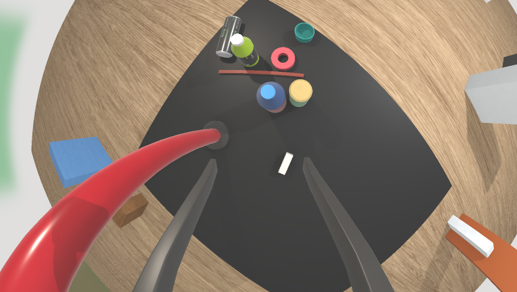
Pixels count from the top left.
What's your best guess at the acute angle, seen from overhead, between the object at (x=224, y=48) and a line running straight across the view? about 78 deg
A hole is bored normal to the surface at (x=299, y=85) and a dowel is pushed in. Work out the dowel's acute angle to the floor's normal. about 0 deg
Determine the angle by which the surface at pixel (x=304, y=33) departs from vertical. about 90 deg
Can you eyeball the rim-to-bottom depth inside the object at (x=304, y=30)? about 3cm
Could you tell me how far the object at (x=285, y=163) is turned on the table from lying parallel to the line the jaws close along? about 67 deg
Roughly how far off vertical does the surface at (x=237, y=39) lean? about 90 deg
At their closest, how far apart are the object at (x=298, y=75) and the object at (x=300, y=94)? about 4cm
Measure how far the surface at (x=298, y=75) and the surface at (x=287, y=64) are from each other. about 5cm
